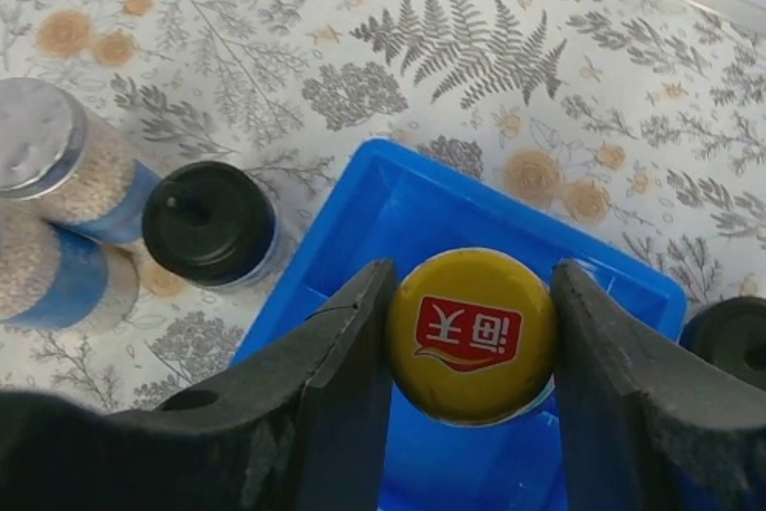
To grasp the black cap at <208, 214>, what opening width is needed?
=> 6.5 centimeters
Which has the larger depth value, the blue tray at <472, 496> or the black cap at <208, 214>?
=> the blue tray
